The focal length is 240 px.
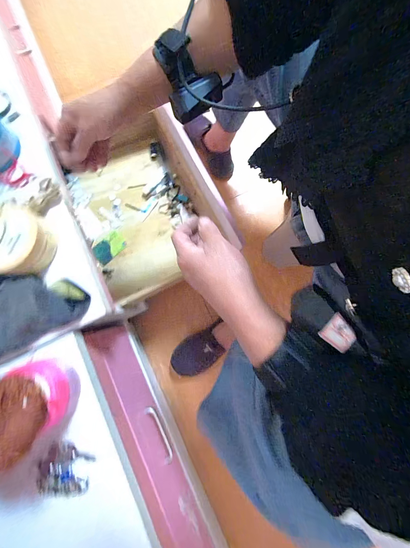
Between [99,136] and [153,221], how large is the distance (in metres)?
0.317

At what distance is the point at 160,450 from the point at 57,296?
0.387 meters

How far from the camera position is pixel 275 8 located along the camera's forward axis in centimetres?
22.1

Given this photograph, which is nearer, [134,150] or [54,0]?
[134,150]

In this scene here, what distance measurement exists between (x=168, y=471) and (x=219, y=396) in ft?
0.695

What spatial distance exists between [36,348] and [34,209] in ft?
0.660

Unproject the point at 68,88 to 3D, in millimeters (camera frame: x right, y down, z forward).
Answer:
(-445, -608, 732)

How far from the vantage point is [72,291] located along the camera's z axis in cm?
34.9

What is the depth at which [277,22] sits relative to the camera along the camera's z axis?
233 millimetres

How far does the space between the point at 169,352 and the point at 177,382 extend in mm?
77

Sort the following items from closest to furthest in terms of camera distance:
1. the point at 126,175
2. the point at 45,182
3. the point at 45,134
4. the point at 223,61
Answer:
the point at 223,61 < the point at 45,182 < the point at 45,134 < the point at 126,175

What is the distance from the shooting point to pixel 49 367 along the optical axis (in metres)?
0.318

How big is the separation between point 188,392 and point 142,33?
1.447m

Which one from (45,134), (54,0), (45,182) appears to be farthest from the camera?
(54,0)

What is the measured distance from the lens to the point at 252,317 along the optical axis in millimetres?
210

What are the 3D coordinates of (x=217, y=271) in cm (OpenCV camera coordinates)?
(1.2, -0.4, 22.4)

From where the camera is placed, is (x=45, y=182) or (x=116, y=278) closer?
(x=45, y=182)

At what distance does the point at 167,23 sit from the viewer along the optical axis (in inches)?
38.50

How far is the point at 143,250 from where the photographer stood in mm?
605

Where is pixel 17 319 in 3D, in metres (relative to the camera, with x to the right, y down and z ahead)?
(-0.250, 0.057, 0.331)

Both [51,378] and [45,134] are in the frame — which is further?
[45,134]

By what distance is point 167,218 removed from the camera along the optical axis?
2.044 feet

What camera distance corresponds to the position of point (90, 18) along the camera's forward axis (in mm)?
897
